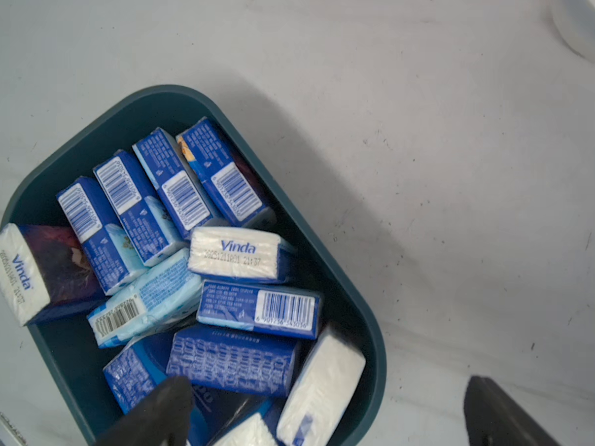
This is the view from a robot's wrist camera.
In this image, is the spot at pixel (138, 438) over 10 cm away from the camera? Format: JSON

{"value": false}

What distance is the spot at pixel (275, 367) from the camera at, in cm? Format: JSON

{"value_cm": 20.2}

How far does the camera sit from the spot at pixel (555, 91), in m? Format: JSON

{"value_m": 0.249}

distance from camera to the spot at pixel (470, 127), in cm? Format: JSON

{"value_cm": 25.5}

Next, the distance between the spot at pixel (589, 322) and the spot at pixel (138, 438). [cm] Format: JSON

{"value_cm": 28.4}

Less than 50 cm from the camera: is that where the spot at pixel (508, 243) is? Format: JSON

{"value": true}

